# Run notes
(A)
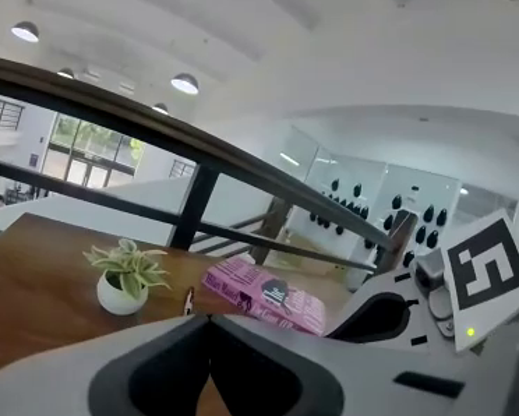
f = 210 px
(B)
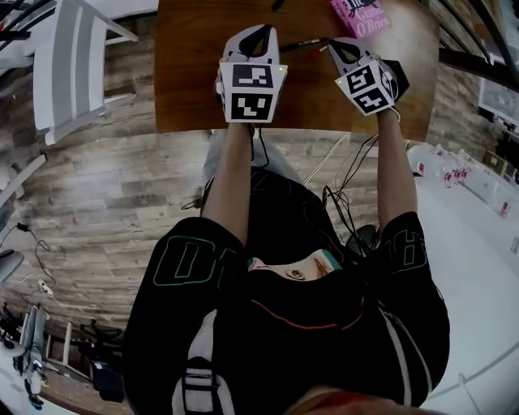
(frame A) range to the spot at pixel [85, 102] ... 30 cm
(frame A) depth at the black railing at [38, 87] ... 23 cm
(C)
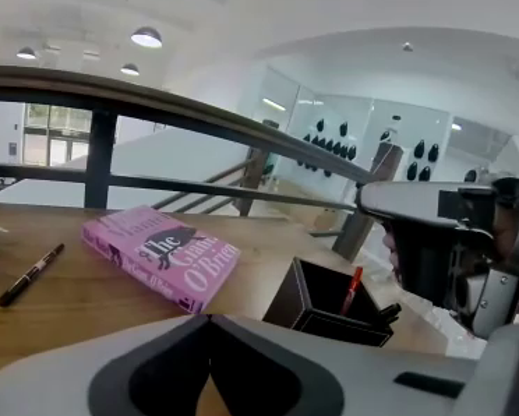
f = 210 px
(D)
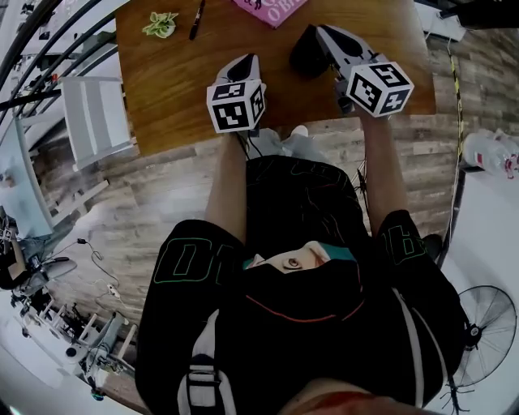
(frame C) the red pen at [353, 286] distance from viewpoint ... 23 cm
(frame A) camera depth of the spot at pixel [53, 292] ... 16 cm
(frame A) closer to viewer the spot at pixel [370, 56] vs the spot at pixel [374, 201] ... the spot at pixel [370, 56]
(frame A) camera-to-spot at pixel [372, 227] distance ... 113 cm
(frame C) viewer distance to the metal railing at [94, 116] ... 35 cm
